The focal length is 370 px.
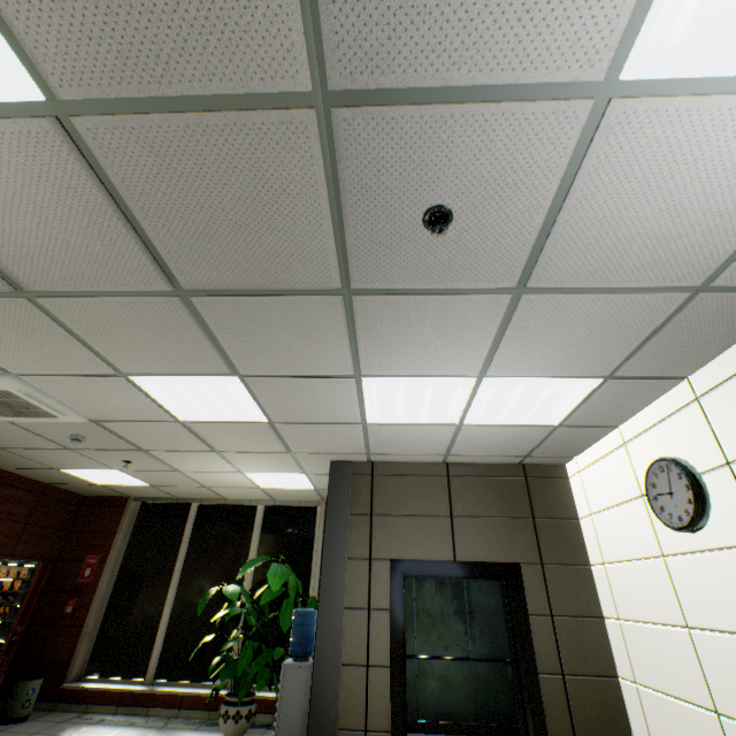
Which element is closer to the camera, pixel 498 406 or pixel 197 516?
pixel 498 406

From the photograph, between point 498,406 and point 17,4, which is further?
point 498,406

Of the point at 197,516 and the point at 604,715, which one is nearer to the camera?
the point at 604,715

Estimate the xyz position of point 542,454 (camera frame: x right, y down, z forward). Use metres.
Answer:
(2.16, 1.08, 4.57)

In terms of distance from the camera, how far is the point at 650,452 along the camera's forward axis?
130 inches

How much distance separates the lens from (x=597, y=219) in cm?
171

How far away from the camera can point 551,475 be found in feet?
15.8

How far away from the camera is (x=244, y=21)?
1.15m

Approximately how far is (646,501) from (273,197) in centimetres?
395

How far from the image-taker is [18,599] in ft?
18.1

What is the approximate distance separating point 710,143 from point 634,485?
3146 millimetres

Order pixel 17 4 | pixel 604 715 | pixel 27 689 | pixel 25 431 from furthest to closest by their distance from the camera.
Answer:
pixel 27 689 > pixel 25 431 > pixel 604 715 > pixel 17 4

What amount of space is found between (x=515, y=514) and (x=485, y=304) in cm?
341

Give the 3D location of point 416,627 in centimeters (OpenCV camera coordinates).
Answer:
(81, 430, 611)

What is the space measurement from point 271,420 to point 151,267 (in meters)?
2.15

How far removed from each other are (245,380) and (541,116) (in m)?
2.67

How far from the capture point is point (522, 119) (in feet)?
4.47

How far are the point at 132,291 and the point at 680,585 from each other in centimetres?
459

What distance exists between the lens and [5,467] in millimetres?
5879

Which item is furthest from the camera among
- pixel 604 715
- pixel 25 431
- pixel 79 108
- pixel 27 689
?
pixel 27 689

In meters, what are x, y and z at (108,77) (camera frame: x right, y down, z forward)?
(-0.91, -1.02, 1.29)

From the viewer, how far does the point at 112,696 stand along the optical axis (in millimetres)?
5930

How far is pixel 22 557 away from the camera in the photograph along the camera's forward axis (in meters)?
6.33
